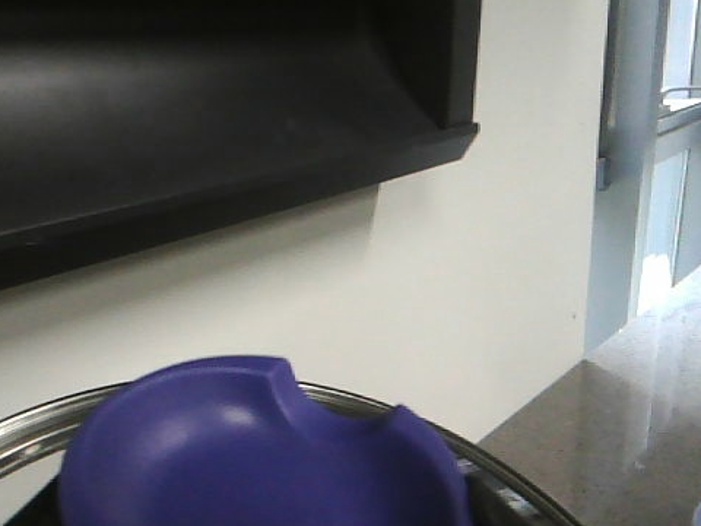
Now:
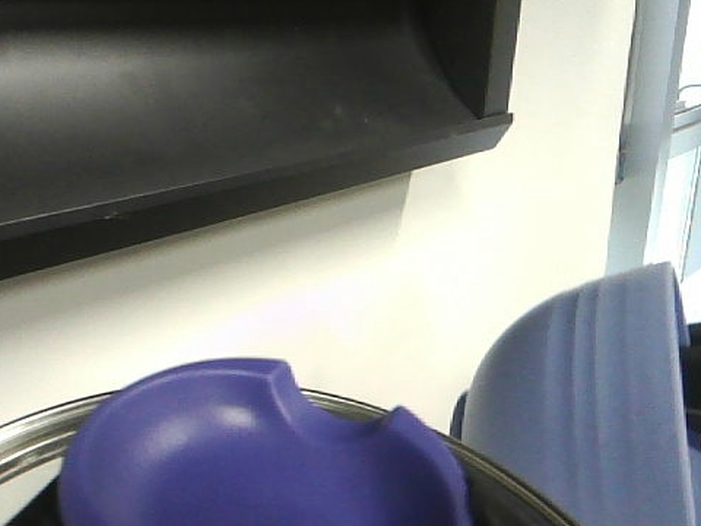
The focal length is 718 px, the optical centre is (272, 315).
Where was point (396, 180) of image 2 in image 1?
[363, 193]
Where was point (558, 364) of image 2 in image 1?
moved
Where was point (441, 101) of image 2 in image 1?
[402, 111]
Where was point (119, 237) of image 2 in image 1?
[44, 263]
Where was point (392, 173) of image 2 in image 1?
[356, 186]
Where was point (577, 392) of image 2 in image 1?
moved
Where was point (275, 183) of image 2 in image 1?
[220, 201]
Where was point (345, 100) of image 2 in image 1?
[298, 112]
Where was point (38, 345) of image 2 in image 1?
out of view
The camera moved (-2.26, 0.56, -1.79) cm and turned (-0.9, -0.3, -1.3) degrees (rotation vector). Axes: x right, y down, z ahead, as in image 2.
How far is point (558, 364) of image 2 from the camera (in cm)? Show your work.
Same point in image 1: it moved, so can't triangulate
Estimated depth ≈ 25.0 cm
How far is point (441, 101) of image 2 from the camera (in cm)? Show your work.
Same point in image 1: (402, 111)
Lens distortion: small
With the camera's turn undone = (402, 111) rotated by (0.9, 0.3, 1.3) degrees = (411, 102)
Disparity in x = 411 - 441 = -30 px
Pixels from centre = 411 - 272 = 139 px
Depth = (focal length × move right - pixels from centre × move ahead) / disparity = (718 × (-2.26) - 139 × (-1.79)) / (-30) = (-1622.68 - (-248.81)) / (-30) = -1373.87 / (-30) = 45.8 cm
